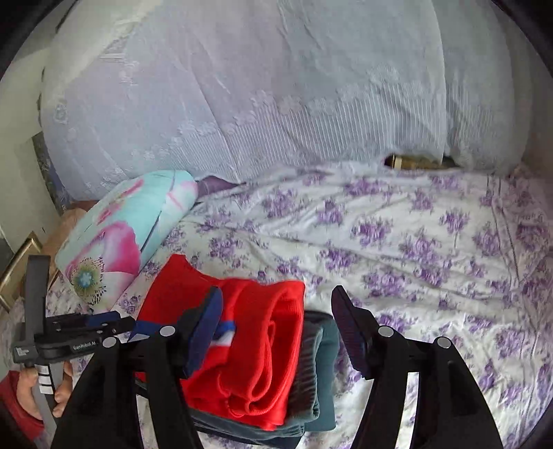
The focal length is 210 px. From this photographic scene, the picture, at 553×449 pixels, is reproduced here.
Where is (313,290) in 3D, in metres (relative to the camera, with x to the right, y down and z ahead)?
(0.052, 0.081, 0.300)

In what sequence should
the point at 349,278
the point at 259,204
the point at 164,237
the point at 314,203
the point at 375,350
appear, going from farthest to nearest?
the point at 164,237 → the point at 259,204 → the point at 314,203 → the point at 349,278 → the point at 375,350

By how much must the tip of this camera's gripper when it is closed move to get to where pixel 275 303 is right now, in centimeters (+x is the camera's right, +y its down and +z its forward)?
(-0.3, 1.4, 2.4)

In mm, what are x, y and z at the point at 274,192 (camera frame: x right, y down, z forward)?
(-5, -81, 401)

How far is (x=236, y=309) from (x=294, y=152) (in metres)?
0.327

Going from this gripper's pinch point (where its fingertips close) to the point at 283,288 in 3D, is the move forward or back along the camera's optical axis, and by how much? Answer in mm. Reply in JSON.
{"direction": "forward", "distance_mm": 32}

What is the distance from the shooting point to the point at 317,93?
29.3cm

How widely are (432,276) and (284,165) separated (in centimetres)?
33.4

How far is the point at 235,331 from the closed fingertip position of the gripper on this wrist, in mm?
58

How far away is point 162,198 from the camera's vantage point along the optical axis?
44.5cm

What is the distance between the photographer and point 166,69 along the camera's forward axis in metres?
0.331

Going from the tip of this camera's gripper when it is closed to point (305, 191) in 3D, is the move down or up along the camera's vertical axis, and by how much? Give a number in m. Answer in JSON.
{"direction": "up", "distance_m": 0.112}

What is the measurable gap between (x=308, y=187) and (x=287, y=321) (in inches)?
10.12

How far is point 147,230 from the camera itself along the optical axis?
1.336ft

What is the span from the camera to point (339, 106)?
0.292m

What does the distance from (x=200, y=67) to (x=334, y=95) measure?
291 millimetres

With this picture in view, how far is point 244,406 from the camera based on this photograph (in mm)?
120

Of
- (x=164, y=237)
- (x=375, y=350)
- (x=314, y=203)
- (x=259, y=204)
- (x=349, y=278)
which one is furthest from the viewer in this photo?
(x=164, y=237)

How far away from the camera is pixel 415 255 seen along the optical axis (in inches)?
10.55

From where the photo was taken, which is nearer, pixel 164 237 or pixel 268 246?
pixel 268 246

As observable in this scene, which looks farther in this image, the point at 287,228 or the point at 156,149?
the point at 156,149

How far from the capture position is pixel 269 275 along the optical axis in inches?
13.23

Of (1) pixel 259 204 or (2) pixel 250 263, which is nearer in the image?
(2) pixel 250 263

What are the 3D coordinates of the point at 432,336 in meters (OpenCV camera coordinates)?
(0.206, 0.135, 0.205)

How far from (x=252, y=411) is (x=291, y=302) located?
96mm

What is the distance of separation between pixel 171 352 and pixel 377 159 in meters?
0.385

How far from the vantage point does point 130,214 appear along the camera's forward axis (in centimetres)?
38.3
